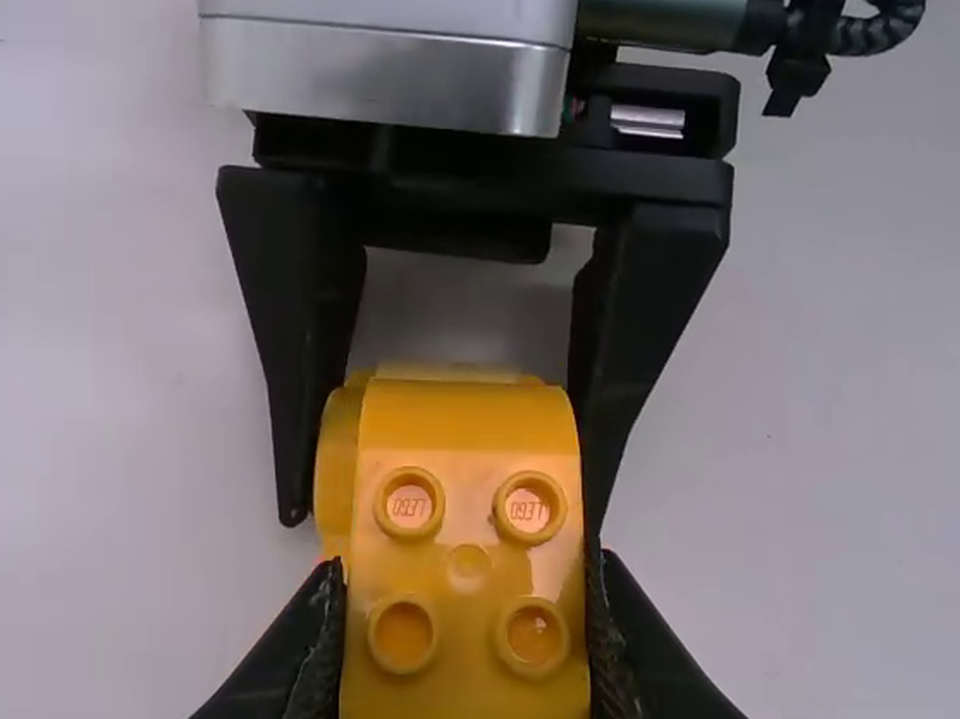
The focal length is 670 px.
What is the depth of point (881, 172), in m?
0.23
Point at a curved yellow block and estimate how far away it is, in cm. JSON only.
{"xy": [465, 678], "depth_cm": 8.6}
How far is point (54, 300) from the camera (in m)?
0.20
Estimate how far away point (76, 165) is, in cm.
21.9
